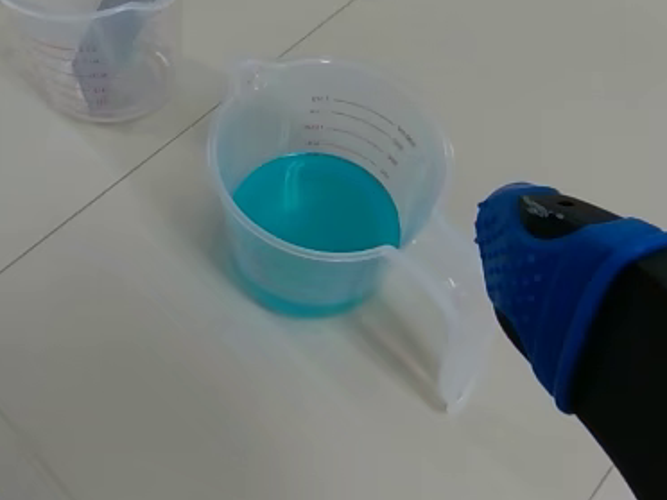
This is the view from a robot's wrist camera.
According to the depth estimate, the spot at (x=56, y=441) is 28.7 cm from the camera.
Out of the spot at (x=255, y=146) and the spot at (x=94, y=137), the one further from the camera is the spot at (x=94, y=137).
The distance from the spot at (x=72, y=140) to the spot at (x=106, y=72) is 5.3 cm.
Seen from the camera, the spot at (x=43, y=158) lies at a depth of 34.9 cm.
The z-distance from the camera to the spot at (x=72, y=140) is 35.6 cm.
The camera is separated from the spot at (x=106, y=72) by 32.2 cm.
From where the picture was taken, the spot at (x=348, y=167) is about 32.4 cm away.
